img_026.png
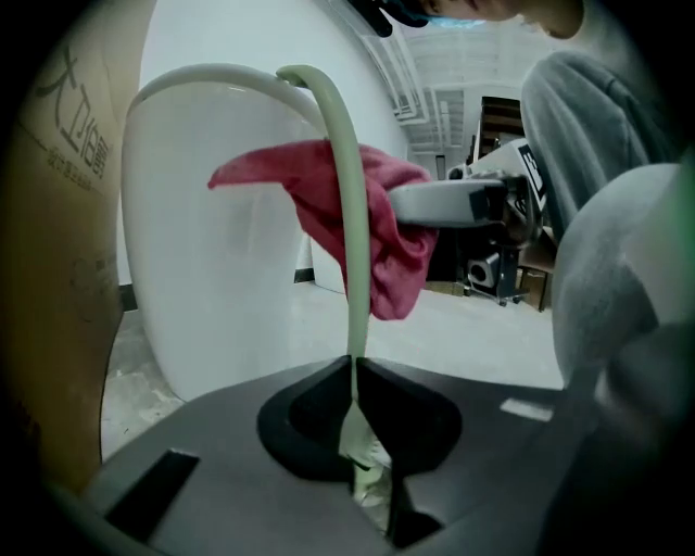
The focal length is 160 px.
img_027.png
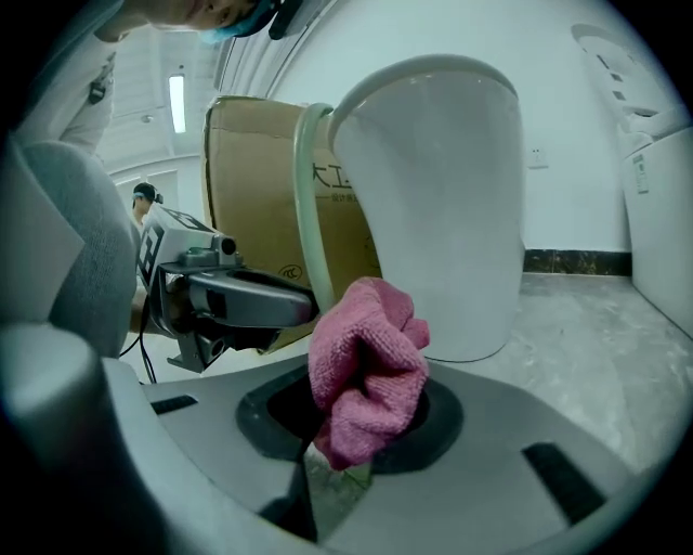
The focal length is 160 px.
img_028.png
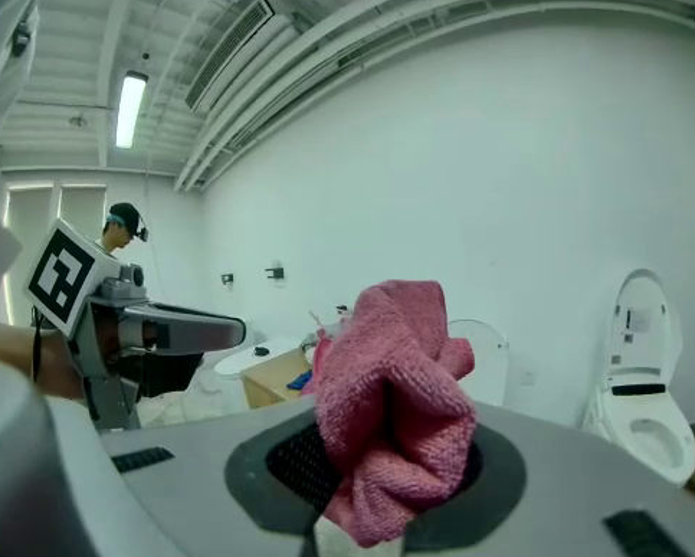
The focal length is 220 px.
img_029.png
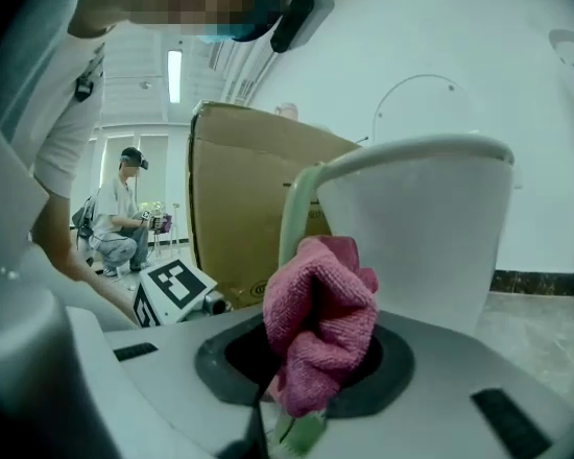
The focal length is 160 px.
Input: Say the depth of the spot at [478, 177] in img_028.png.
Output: Approximately 955 mm.
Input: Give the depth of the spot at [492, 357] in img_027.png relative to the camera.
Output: Approximately 208 mm.
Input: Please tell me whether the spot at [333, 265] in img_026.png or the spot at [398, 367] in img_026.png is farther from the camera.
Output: The spot at [333, 265] in img_026.png.
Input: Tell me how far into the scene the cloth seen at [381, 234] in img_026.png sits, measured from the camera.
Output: Approximately 93 mm.
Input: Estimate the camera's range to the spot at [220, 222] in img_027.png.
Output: Approximately 278 mm.
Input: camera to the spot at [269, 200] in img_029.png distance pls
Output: Approximately 407 mm.
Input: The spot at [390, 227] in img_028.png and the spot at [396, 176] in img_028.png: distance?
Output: Approximately 326 mm.
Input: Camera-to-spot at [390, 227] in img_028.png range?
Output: Approximately 1310 mm.
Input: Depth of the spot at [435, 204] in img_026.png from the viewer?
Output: Approximately 89 mm.
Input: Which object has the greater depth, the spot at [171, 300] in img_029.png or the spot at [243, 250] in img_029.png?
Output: The spot at [243, 250] in img_029.png.
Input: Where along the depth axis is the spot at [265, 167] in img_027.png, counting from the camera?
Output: Approximately 324 mm.
